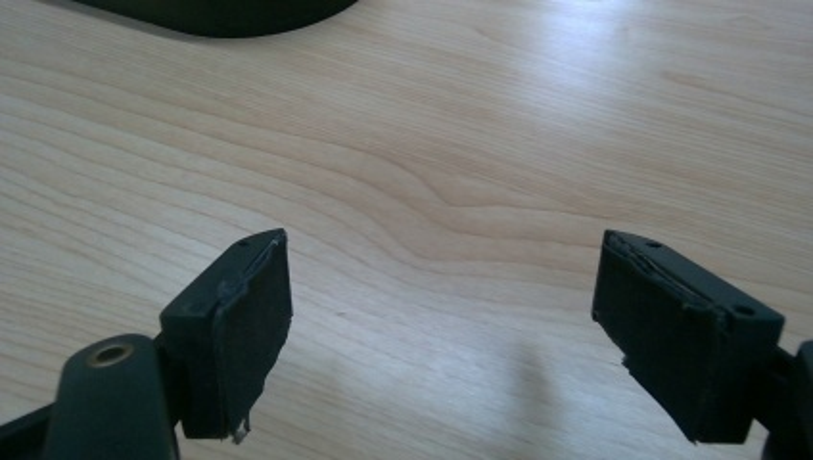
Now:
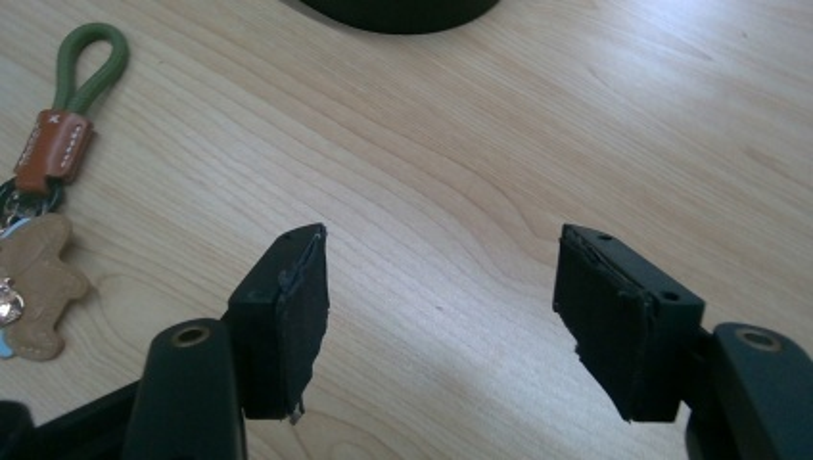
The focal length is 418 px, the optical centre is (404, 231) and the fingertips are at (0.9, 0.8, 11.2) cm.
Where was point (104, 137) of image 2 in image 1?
out of view
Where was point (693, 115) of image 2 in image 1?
[596, 52]
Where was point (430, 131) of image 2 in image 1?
[309, 120]
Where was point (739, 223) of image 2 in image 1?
[675, 144]
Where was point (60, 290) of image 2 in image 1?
out of view
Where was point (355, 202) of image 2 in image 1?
[224, 212]
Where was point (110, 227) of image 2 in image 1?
out of view
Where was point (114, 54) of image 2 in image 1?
out of view
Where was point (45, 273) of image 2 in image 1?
out of view
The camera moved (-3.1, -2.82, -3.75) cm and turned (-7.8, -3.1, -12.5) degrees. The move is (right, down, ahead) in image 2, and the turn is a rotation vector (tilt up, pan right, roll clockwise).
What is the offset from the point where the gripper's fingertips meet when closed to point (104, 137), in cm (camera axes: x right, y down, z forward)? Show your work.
In image 1: out of view, so can't triangulate
Estimated depth ~ 20.2 cm
Right of the camera ~ -14.7 cm
Down from the camera ~ -4.6 cm
Offset = (right, down, depth) - fingertips = (-14.7, -4.6, 20.2) - (0.9, 0.8, 11.2) = (-15.6, -5.4, 9.0) cm
Between the fingers? no
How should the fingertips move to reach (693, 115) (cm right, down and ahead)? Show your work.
In image 1: (596, 52)
Lens distortion: small
Without the rotation = (596, 52) rotated by (7.8, 3.1, 12.5) degrees = (682, 28)
Shift in y = 28 - 115 = -87 px
Pixels from centre = 28 - 231 = -203 px
Depth = (focal length * move down - pixels from centre * move ahead) / shift = (418 * (-2.82) - (-203) * (-3.75)) / (-87) = (-1178.76 - 761.25) / (-87) = -1940.01 / (-87) = 22.3 cm
Right of the camera ~ 15.6 cm
Down from the camera ~ -6.2 cm
Offset = (right, down, depth) - fingertips = (15.6, -6.2, 22.3) - (0.9, 0.8, 11.2) = (14.7, -7.0, 11.1) cm
Between the fingers? no
